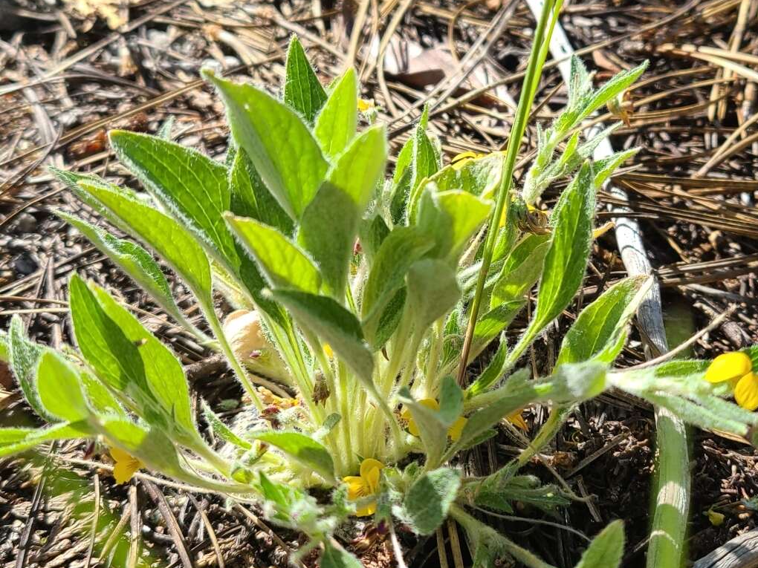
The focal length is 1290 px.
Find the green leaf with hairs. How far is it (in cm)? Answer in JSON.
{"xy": [565, 252], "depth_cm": 23.0}
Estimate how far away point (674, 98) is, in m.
0.342
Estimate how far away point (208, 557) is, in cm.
24.3
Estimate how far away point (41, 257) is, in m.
0.304
